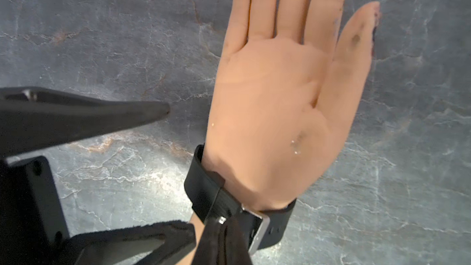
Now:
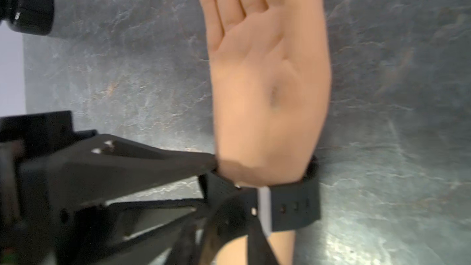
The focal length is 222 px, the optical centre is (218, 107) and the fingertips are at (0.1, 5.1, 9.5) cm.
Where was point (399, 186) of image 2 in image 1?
[368, 218]
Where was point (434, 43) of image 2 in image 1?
[425, 122]
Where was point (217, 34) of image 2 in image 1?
[240, 37]
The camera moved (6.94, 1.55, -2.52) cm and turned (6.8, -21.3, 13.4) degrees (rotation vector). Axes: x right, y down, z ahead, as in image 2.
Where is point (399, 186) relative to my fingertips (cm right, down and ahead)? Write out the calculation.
In image 1: (368, 218)
Lens distortion: small
With the camera's turn undone = (368, 218) rotated by (-6.8, 21.3, -13.4) degrees = (611, 247)
Disparity in x = 611 − 399 = 212 px
Pixels from centre = 611 − 218 = 393 px
Depth = (focal length × move right − pixels from centre × move ahead) ÷ disparity = (222 × 6.94 − 393 × (-2.52)) ÷ 212 = (1540.68 − (-990.36)) ÷ 212 = 2531.04 ÷ 212 = 11.9 cm
Right of the camera ≈ 9.7 cm
Down from the camera ≈ 4.0 cm
Offset = (right, down, depth) − fingertips = (9.7, 4.0, 11.9) − (0.1, 5.1, 9.5) = (9.6, -1.1, 2.4) cm
Between the fingers? no
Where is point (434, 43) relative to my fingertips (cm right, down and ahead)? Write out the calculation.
In image 1: (425, 122)
Lens distortion: small
With the camera's turn undone = (425, 122) rotated by (-6.8, 21.3, -13.4) degrees = (679, 72)
Disparity in x = 679 − 434 = 245 px
Pixels from centre = 679 − 218 = 461 px
Depth = (focal length × move right − pixels from centre × move ahead) ÷ disparity = (222 × 6.94 − 461 × (-2.52)) ÷ 245 = (1540.68 − (-1161.72)) ÷ 245 = 2702.4 ÷ 245 = 11.0 cm
Right of the camera ≈ 10.7 cm
Down from the camera ≈ -2.9 cm
Offset = (right, down, depth) − fingertips = (10.7, -2.9, 11.0) − (0.1, 5.1, 9.5) = (10.6, -8.0, 1.5) cm
Between the fingers? no
